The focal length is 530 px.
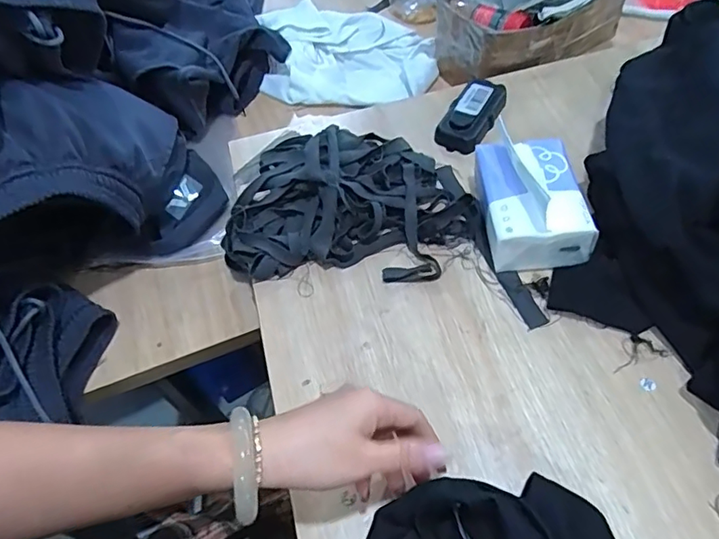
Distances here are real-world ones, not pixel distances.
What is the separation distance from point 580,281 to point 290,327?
267 millimetres

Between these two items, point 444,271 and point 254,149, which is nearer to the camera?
point 444,271

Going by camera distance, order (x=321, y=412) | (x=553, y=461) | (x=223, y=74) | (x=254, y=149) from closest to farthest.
(x=321, y=412) < (x=553, y=461) < (x=254, y=149) < (x=223, y=74)

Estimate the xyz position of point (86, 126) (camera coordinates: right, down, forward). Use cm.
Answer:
(-24.6, -12.8, 48.1)

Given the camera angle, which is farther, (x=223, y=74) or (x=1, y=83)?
(x=223, y=74)

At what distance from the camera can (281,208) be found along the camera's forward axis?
1.751 feet

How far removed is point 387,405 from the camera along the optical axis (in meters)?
0.360

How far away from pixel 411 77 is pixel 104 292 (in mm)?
462

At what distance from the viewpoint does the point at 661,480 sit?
39.7 cm

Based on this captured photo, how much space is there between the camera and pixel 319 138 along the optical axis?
555 millimetres

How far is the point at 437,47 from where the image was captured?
72.7 centimetres

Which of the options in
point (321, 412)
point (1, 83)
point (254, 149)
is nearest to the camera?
point (321, 412)

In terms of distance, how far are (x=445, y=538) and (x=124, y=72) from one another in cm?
60.3

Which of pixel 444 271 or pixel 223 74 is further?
pixel 223 74

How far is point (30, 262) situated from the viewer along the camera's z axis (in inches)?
20.12

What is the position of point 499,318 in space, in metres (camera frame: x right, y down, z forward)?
(0.126, 0.044, 0.479)

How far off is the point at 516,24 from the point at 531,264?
1.074 feet

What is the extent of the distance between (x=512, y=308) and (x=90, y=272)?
457mm

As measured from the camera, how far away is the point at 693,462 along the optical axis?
0.401 meters

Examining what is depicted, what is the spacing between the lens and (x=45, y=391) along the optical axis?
483 millimetres

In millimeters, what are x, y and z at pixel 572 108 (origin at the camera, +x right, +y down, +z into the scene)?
(252, -191, 631)

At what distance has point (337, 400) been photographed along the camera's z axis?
14.00 inches

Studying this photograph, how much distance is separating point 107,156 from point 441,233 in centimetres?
32.0
